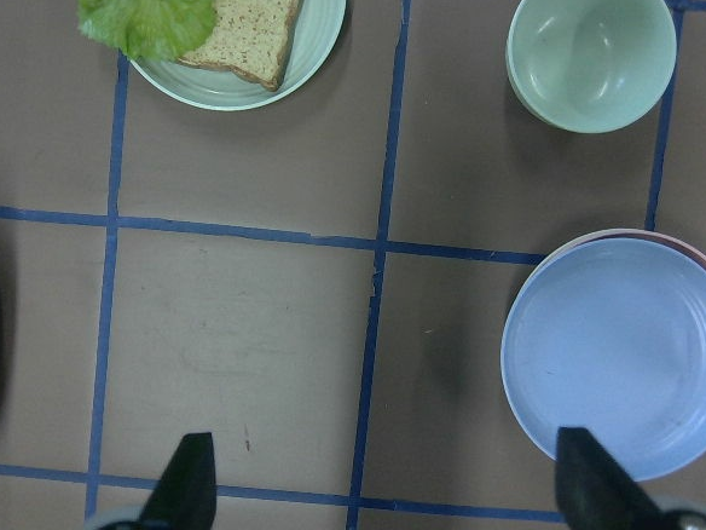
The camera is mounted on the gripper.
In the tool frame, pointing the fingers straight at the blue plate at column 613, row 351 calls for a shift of 9.3 in to the right and 3.2 in down.
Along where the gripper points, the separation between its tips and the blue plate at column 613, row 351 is 13.6 in.
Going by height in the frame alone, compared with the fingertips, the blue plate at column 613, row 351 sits higher.
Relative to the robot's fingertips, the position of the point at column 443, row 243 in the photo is higher.
